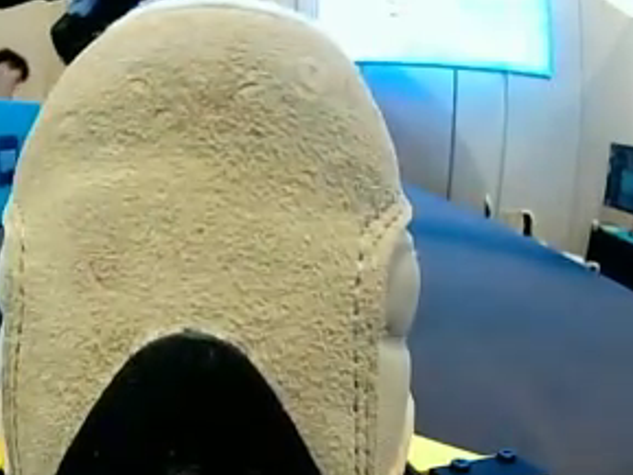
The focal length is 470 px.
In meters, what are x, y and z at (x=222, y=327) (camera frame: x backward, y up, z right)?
(-0.068, -0.014, -0.014)

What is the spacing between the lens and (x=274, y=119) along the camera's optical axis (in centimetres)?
7.4

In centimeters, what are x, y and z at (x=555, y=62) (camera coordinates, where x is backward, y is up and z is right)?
(-209.7, 90.3, 130.6)

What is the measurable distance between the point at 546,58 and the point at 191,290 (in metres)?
1.957

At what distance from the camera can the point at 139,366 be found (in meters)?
0.062

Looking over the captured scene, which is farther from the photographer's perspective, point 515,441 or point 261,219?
point 515,441

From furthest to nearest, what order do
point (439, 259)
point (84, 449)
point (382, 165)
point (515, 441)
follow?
1. point (439, 259)
2. point (515, 441)
3. point (382, 165)
4. point (84, 449)

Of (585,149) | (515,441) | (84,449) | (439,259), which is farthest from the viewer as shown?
(585,149)

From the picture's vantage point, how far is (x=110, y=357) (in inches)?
2.55

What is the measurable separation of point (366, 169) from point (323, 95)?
15 mm

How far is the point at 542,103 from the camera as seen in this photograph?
213.2cm

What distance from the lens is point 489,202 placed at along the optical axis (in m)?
2.160

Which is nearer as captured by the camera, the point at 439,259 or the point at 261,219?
the point at 261,219

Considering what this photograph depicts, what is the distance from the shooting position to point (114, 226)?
69 millimetres

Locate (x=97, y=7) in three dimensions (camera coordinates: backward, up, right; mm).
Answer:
(-169, 103, -90)

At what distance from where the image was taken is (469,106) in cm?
215.6

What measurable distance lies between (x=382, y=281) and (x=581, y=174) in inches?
105.89

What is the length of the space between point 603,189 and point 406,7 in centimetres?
155.8

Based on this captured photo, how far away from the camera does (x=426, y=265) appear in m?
0.405

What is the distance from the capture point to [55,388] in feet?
0.208

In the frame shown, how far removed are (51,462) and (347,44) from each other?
2.092 meters

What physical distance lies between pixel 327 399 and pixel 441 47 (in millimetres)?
1956
